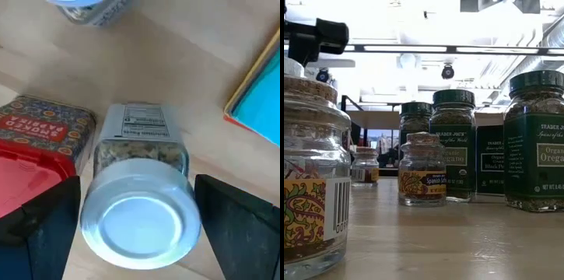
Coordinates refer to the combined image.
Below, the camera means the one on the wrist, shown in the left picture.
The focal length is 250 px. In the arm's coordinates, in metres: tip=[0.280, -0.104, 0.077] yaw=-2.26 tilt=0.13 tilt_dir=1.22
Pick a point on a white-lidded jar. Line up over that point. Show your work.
White-lidded jar: pixel (138, 203)
Going straight down, the gripper lands at: (140, 186)
Error right in the picture ≈ 0.000 m
Error up in the picture ≈ 0.008 m, after correcting for the viewing angle (in raw pixels, the point is below the landing spot)
Picture right, in the arm's axes = (cos(yaw), sin(yaw)) = (cos(-2.26), sin(-2.26)) = (-0.636, -0.772)
Picture up, in the arm's axes = (-sin(yaw), cos(yaw)) = (0.772, -0.636)
Move = error right × picture right + error up × picture up = 0.000 × (-0.636, -0.772) + 0.008 × (0.772, -0.636) = (0.006, -0.005) m
Goal = tip + move = (0.280, -0.104) + (0.006, -0.005) = (0.286, -0.109) m
Distance to move = √(0.006² + (-0.005)²) = 0.008 m
Lined up before the move (within 0.02 m)? 0.008 < 0.02, so yes
